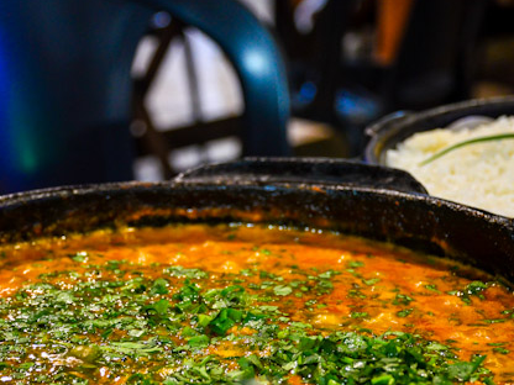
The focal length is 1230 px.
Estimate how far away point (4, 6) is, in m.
0.745
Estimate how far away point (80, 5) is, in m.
0.765
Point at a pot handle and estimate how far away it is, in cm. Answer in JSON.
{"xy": [305, 172], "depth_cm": 50.5}
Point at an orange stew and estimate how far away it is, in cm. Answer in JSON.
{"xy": [173, 348], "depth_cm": 42.0}
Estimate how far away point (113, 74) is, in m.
0.782
